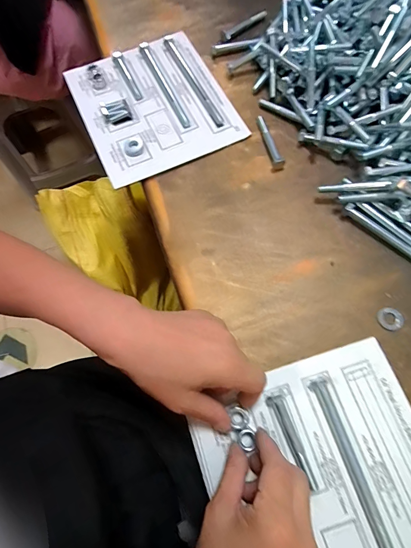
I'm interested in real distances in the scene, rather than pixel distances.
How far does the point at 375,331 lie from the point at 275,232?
14.9 cm

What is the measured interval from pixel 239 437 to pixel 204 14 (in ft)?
2.000

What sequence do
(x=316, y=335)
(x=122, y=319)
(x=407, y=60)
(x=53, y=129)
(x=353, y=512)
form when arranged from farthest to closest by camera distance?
(x=53, y=129)
(x=407, y=60)
(x=316, y=335)
(x=353, y=512)
(x=122, y=319)

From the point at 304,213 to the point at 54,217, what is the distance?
2.403 ft

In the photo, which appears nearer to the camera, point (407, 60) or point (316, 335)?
point (316, 335)

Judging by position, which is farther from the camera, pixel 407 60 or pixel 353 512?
pixel 407 60

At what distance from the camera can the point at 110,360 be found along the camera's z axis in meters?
0.236

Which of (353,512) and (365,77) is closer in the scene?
(353,512)

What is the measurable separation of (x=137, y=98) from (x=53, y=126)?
1176 mm

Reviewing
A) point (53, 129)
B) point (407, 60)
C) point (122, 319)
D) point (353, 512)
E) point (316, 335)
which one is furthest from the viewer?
point (53, 129)

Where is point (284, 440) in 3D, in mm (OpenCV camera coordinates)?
(70, 149, 284)

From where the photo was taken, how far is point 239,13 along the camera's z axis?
0.512 metres

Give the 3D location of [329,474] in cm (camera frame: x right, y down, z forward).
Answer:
(10.7, 17.3, 27.4)

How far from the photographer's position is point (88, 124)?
1.421 ft

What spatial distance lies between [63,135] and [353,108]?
1.337 m

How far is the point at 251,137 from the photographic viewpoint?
0.417 m

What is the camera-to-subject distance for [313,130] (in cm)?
39.1

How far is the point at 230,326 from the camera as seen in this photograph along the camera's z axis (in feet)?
1.105

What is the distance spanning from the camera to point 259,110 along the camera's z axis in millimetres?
434

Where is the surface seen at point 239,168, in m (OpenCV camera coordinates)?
(0.043, -0.134, 0.402)

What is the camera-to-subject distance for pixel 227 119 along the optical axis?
428mm

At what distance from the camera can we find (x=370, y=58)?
1.274ft

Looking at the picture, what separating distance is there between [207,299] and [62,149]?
1.313 metres
